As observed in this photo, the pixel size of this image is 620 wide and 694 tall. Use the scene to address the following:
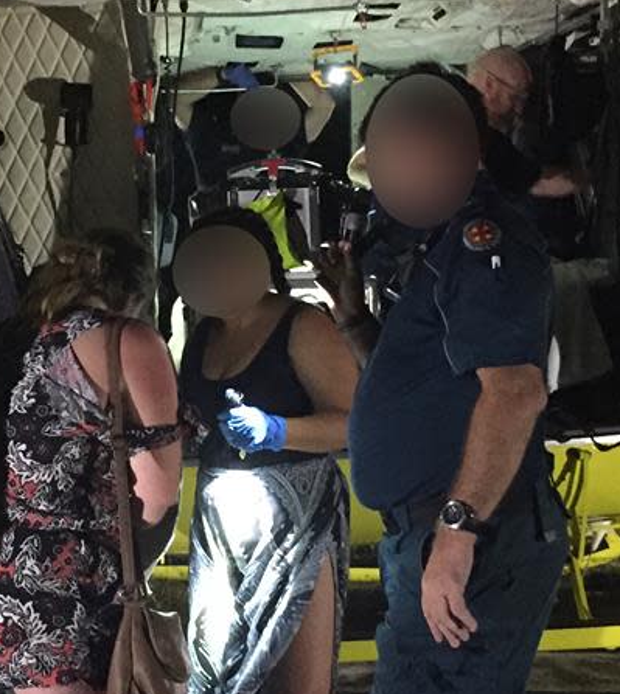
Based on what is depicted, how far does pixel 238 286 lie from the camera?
2.90 metres

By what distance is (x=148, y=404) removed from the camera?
2.22m

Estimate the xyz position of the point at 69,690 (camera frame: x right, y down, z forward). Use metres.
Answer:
(-0.46, 0.65, 2.27)

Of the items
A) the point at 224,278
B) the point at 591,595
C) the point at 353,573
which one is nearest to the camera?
the point at 224,278

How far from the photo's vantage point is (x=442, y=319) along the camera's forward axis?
2.28m

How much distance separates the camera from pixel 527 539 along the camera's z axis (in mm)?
2344

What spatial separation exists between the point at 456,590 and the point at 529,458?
0.31 meters

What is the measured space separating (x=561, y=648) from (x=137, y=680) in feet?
6.58

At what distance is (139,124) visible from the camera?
13.9ft

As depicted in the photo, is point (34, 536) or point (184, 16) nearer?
point (34, 536)

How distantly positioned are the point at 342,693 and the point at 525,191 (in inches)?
102

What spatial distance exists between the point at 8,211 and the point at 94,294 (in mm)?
2341

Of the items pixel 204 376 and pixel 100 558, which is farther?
pixel 204 376

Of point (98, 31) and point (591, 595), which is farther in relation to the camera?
point (591, 595)

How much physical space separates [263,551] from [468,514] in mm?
948

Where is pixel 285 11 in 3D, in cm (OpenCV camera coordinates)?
(-9, -128, 428)

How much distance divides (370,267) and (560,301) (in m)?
0.66

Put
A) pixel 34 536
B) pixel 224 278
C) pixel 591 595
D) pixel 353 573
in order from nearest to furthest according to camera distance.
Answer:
pixel 34 536, pixel 224 278, pixel 353 573, pixel 591 595

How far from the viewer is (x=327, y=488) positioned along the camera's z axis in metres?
3.06

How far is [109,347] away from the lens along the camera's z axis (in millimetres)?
2205

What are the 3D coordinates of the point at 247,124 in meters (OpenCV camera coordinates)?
(-0.29, -1.03, 5.26)

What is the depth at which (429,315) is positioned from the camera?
2328 millimetres

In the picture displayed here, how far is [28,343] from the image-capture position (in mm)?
2334
